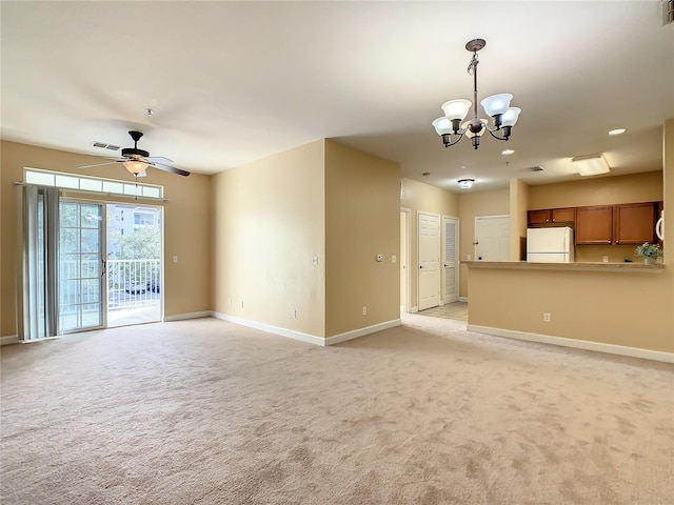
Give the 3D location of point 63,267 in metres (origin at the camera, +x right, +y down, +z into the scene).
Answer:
(-4.18, 0.23, 5.18)

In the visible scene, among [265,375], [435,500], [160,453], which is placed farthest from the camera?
[265,375]

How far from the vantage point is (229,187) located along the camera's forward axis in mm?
6379

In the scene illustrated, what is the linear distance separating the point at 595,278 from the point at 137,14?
5477 millimetres

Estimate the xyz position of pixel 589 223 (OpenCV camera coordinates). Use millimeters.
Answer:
(4940, -567, 6637)

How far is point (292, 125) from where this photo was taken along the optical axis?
4.08 metres

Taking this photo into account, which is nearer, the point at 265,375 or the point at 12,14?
the point at 12,14

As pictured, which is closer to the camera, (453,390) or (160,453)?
(160,453)

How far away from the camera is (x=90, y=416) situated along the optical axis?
2.65 meters

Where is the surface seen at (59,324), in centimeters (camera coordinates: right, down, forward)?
(-420, 109, 513)

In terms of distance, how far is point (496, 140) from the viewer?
448cm

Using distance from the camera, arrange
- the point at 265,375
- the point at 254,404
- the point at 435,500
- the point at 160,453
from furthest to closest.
the point at 265,375 → the point at 254,404 → the point at 160,453 → the point at 435,500

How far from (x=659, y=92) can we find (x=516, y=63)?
1.70 meters

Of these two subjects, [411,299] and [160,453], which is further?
[411,299]

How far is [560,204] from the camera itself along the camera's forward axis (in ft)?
23.2

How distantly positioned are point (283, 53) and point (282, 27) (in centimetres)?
29

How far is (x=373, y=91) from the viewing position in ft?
10.4

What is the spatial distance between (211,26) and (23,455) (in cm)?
302

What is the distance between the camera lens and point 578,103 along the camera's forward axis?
3426mm

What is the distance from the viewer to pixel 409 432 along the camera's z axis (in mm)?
2363

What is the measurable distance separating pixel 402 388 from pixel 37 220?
5447mm

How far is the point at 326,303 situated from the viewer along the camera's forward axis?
15.1 feet

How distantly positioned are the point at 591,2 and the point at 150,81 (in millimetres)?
3343
